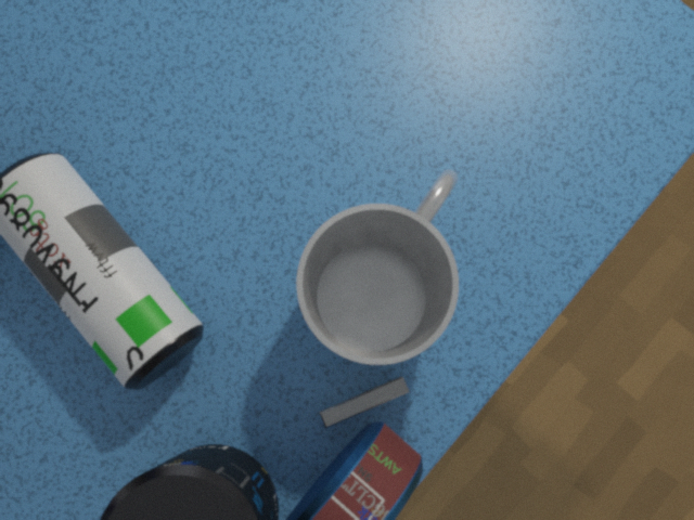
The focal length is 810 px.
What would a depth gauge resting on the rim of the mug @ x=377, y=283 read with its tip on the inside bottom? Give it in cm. 7.6
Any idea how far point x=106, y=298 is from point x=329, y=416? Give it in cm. 13.5
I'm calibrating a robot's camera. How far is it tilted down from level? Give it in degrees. 82
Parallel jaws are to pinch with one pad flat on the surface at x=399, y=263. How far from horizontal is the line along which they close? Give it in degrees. 90
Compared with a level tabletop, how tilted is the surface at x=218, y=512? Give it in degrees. 0
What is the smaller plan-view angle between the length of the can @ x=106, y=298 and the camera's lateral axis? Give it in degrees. 50
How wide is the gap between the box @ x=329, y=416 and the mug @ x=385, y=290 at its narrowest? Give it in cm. 1.3
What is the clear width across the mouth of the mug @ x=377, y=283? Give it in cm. 7.4
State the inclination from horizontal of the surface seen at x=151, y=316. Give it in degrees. 25
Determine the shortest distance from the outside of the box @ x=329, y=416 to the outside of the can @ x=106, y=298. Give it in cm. 7.7
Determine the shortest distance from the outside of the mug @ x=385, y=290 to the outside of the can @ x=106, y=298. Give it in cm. 5.8
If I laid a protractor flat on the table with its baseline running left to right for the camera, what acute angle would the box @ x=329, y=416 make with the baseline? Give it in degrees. 23
